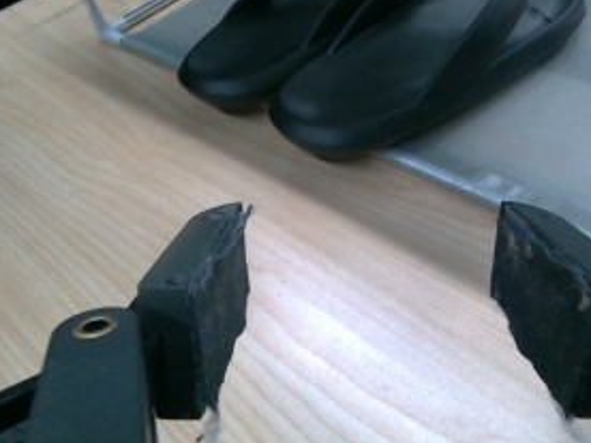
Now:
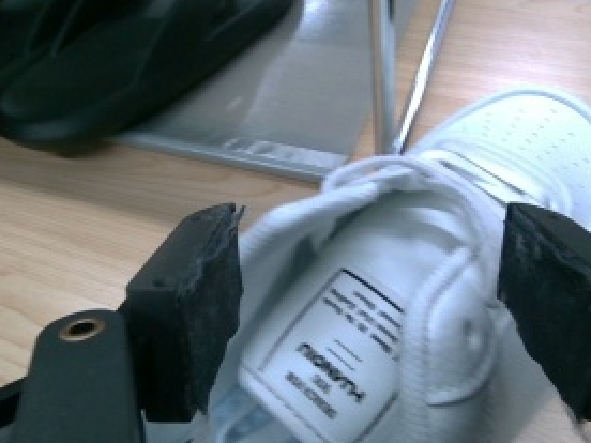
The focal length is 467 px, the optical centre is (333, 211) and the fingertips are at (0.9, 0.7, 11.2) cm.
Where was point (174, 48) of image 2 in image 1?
[460, 70]
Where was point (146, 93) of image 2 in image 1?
[423, 113]
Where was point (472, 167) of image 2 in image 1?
out of view
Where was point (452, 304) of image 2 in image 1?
out of view
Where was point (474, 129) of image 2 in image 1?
out of view
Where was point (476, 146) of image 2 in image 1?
out of view
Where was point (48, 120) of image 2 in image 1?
[325, 126]
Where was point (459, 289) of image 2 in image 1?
out of view
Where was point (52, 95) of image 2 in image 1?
[330, 98]
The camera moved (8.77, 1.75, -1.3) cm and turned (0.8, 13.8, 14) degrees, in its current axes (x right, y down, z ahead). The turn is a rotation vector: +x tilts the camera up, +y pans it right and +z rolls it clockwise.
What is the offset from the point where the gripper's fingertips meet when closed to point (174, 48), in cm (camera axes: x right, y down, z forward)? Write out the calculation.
Same point in image 1: (460, 70)
Lens distortion: small
With the camera's turn undone = (460, 70) rotated by (-0.8, -13.8, -14) degrees = (310, 68)
Disparity in x = 310 - 174 = 136 px
Pixels from centre = 310 - 333 = -23 px
Depth = (focal length × move right - pixels from centre × move ahead) / disparity = (467 × 8.77 - (-23) × (-1.3)) / 136 = (4095.59 - 29.9) / 136 = 4065.69 / 136 = 29.9 cm
Right of the camera = (x - centre x) × depth / focal length = (174 - 333) × 29.9 / 467 = -10.2 cm
Down from the camera = (y - centre y) × depth / focal length = (48 - 211) × 29.9 / 467 = -10.4 cm
From the fingertips = (right, down, depth) - fingertips = (-10.2, -10.4, 29.9) - (0.9, 0.7, 11.2) = (-11.1, -11.1, 18.7) cm
Between the fingers? no
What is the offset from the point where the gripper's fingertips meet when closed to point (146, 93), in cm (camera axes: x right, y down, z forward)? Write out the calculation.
Same point in image 1: (423, 113)
Lens distortion: small
With the camera's turn undone = (423, 113) rotated by (-0.8, -13.8, -14) degrees = (285, 116)
Disparity in x = 285 - 146 = 139 px
Pixels from centre = 285 - 333 = -48 px
Depth = (focal length × move right - pixels from centre × move ahead) / disparity = (467 × 8.77 - (-48) × (-1.3)) / 139 = (4095.59 - 62.4) / 139 = 4033.19 / 139 = 29.0 cm
Right of the camera = (x - centre x) × depth / focal length = (146 - 333) × 29.0 / 467 = -11.6 cm
Down from the camera = (y - centre y) × depth / focal length = (93 - 211) × 29.0 / 467 = -7.3 cm
From the fingertips = (right, down, depth) - fingertips = (-11.6, -7.3, 29.0) - (0.9, 0.7, 11.2) = (-12.5, -8.0, 17.8) cm
Between the fingers? no
